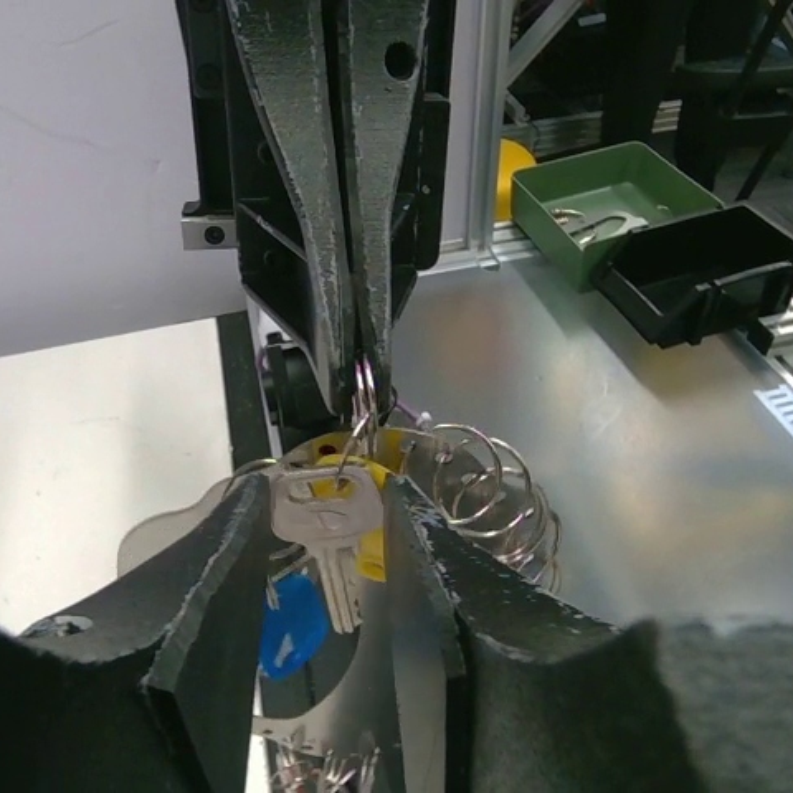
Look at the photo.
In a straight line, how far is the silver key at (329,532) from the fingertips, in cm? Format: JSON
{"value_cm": 1.7}

